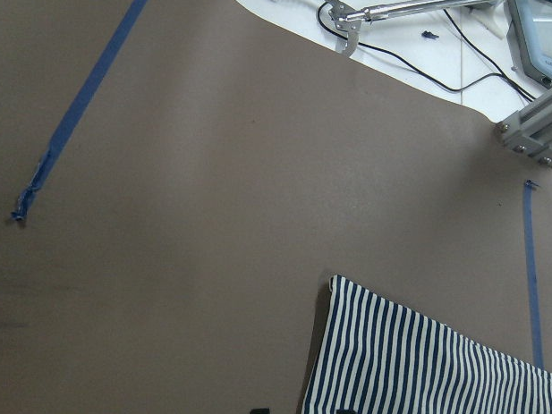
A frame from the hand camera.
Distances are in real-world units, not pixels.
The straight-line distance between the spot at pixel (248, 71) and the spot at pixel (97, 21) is 0.12 m.
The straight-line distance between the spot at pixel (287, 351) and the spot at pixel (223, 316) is 0.05 m.
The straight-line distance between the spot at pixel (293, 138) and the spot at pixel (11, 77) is 0.21 m.
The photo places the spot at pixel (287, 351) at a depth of 0.27 m.
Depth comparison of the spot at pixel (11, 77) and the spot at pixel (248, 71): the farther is the spot at pixel (248, 71).
